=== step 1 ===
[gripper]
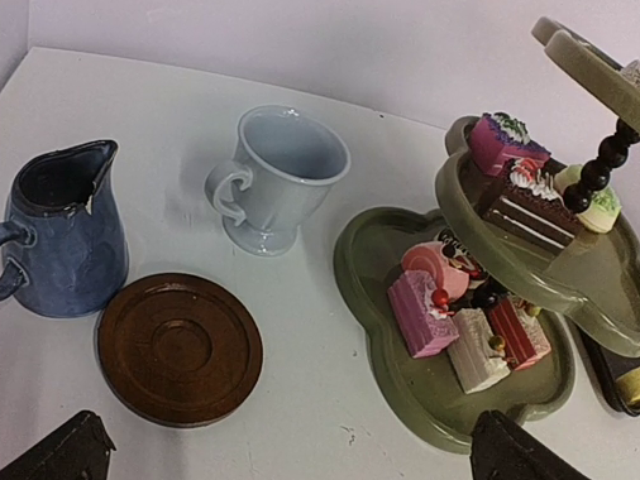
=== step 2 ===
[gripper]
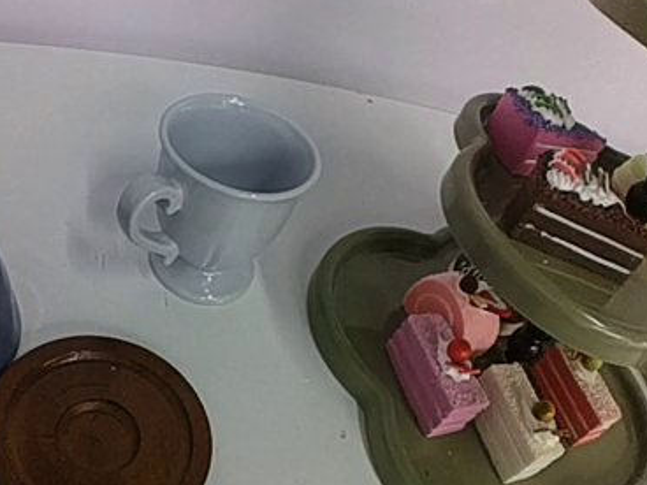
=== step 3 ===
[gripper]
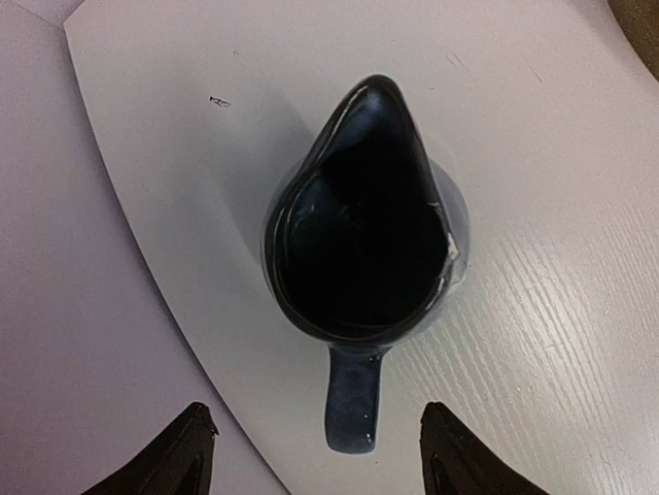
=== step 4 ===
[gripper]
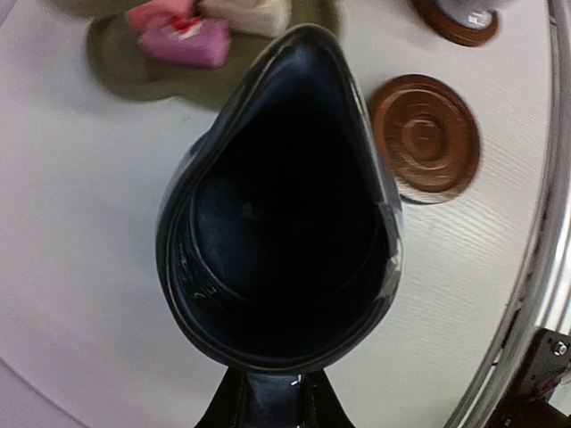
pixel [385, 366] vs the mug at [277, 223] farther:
pixel [385, 366]
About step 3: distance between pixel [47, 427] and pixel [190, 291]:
11.4 centimetres
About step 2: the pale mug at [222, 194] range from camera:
27.6 centimetres
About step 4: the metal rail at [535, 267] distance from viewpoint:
22.0 centimetres
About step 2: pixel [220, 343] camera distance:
32.9 centimetres
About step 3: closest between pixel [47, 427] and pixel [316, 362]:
pixel [47, 427]
